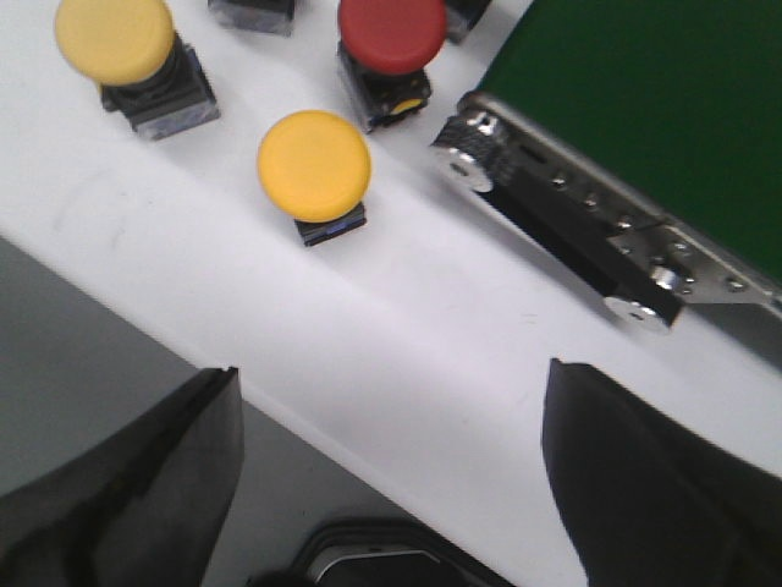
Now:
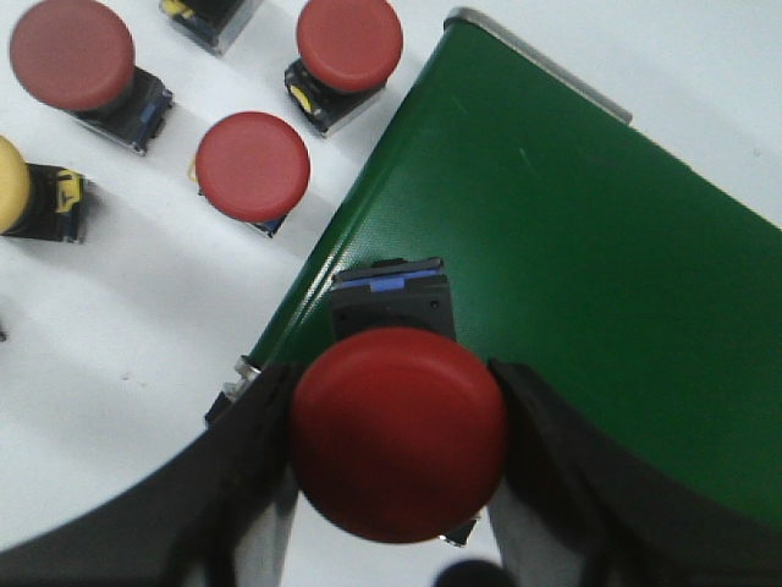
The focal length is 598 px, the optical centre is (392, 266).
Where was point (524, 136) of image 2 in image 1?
out of view
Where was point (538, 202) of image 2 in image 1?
out of view
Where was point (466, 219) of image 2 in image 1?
out of view
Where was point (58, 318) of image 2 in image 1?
[267, 98]
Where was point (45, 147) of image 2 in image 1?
out of view
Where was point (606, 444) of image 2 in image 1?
on the gripper
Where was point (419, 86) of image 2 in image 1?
out of view
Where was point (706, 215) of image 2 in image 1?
out of view
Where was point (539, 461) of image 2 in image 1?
on the gripper
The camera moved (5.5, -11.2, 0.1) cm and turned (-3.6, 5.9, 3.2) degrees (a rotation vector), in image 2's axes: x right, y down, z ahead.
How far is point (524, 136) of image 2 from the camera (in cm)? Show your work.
Same point in image 1: out of view, so can't triangulate
Depth by eye ≈ 22.7 cm
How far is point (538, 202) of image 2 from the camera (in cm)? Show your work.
Same point in image 1: out of view, so can't triangulate
Depth by eye ≈ 22.7 cm
